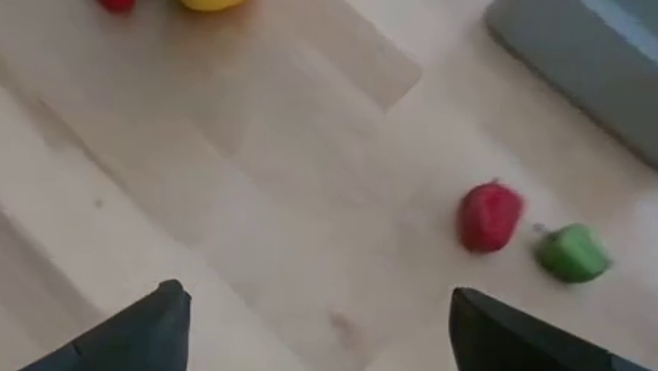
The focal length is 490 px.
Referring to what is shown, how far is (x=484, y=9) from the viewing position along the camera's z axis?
373 mm

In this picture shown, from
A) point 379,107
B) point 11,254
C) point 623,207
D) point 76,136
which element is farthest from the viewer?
point 623,207

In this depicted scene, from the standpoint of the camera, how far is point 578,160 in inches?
13.27

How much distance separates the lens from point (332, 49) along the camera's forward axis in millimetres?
306

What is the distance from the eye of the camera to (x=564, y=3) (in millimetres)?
313

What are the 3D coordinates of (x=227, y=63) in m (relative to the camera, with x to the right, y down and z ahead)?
(-0.057, -0.068, 0.275)

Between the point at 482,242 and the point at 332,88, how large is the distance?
4.71 inches

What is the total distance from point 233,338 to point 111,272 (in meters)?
0.06

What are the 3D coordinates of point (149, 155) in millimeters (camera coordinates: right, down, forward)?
(-88, -15, 236)

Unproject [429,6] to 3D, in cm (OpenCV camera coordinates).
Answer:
(6.7, -12.2, 35.4)

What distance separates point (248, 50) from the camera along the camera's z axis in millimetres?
284

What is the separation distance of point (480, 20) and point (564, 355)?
33.0 centimetres

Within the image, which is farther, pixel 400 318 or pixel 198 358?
pixel 400 318

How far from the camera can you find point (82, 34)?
0.826 ft

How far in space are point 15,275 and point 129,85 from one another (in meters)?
0.11

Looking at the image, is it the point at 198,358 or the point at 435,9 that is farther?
the point at 435,9

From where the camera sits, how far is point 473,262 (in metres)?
0.27

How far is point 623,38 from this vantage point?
306mm

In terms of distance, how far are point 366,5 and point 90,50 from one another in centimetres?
17.6

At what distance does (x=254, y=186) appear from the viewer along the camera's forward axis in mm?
248

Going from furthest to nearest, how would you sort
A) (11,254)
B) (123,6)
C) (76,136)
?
1. (123,6)
2. (76,136)
3. (11,254)

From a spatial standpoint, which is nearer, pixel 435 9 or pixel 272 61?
pixel 272 61

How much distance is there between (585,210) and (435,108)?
113 millimetres
